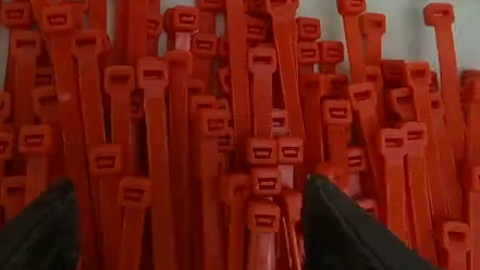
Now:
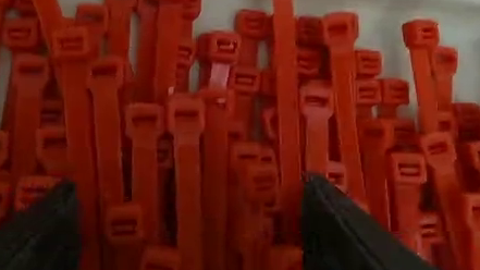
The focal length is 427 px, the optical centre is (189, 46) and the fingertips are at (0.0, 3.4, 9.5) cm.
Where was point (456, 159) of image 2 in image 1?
[378, 103]
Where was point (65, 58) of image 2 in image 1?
[53, 31]
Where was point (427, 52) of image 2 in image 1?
[356, 18]
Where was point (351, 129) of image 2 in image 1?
[292, 82]
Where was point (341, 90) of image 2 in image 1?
[283, 52]
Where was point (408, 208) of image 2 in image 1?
[338, 144]
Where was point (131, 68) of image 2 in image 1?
[108, 38]
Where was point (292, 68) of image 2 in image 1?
[241, 34]
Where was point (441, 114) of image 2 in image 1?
[369, 68]
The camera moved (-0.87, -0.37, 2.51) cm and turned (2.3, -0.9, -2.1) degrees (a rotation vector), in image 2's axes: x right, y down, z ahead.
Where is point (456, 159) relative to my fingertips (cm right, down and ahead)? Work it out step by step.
Match in image 1: (378, 103)
Lens distortion: small
Corrected for the turn = (378, 103) rotated by (-2.3, 0.9, 2.1) degrees = (385, 128)
Parallax in x = 385 - 456 = -71 px
Pixels from centre = 385 - 189 = 196 px
Depth = (focal length × move right - pixels from centre × move ahead) / parallax = (427 × (-0.87) - 196 × 2.51) / (-71) = (-371.49 - 491.96) / (-71) = -863.45 / (-71) = 12.2 cm
Right of the camera ≈ 7.8 cm
Down from the camera ≈ 3.3 cm
Offset = (right, down, depth) - fingertips = (7.8, 3.3, 12.2) - (0.0, 3.4, 9.5) = (7.8, -0.1, 2.7) cm
If I closed now, would that point be between the fingertips? no
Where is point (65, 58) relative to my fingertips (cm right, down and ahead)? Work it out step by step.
Match in image 1: (53, 31)
Lens distortion: small
Corrected for the turn = (53, 31) rotated by (-2.3, 0.9, 2.1) degrees = (61, 43)
Parallax in y = 43 - 58 = -15 px
Pixels from centre = 43 - 46 = -3 px
Depth = (focal length × move down - pixels from centre × move ahead) / parallax = (427 × (-0.37) - (-3) × 2.51) / (-15) = (-157.99 - (-7.53)) / (-15) = -150.46 / (-15) = 10.0 cm
Right of the camera = (x - centre x) × depth / focal length = (65 - 189) × 10.0 / 427 = -2.9 cm
Down from the camera = (y - centre y) × depth / focal length = (58 - 46) × 10.0 / 427 = 0.3 cm
Offset = (right, down, depth) - fingertips = (-2.9, 0.3, 10.0) - (0.0, 3.4, 9.5) = (-2.9, -3.1, 0.5) cm
If I closed now, would that point be between the fingertips? no
